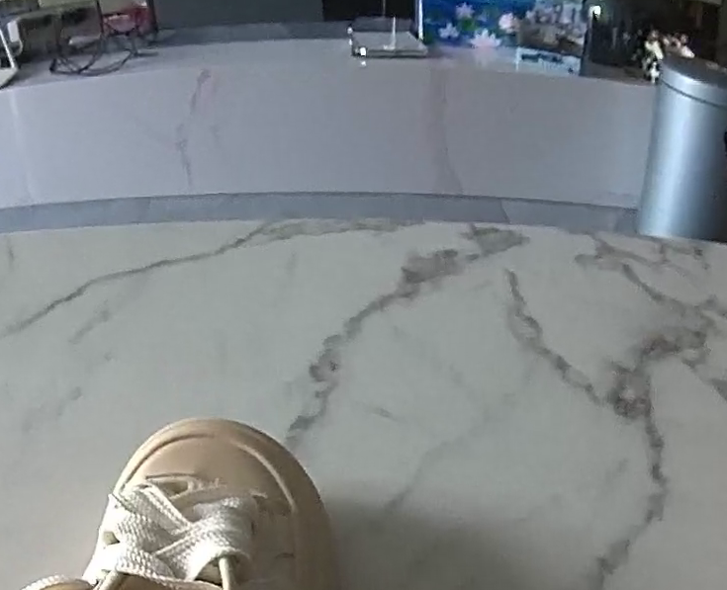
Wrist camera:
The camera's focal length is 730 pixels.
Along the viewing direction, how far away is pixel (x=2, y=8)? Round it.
1.58 metres, roughly.

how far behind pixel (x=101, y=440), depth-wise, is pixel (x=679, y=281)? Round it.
I'd say 0.20 metres.

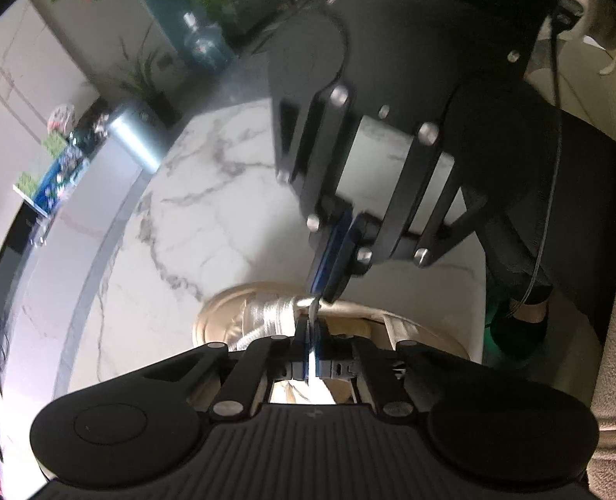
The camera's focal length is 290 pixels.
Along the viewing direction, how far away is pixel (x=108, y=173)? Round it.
1.18 metres, roughly.

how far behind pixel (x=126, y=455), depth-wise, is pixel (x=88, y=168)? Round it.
I'd say 1.04 metres.

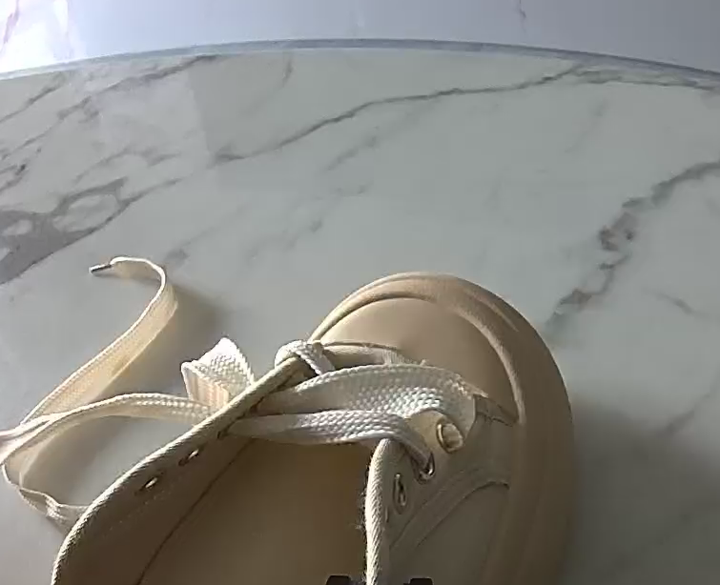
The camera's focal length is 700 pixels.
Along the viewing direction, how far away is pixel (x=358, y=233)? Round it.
0.37 metres, roughly.

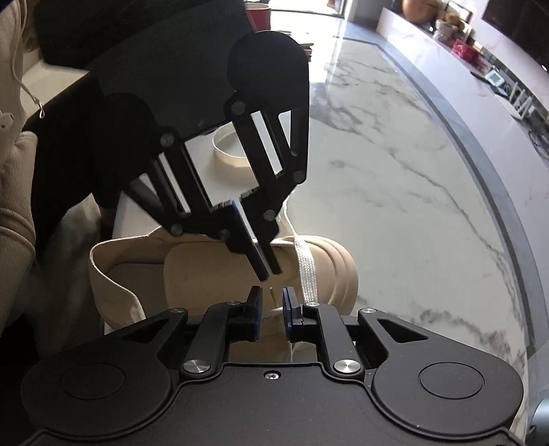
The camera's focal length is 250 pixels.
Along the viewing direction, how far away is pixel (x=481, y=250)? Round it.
0.31 metres, roughly.

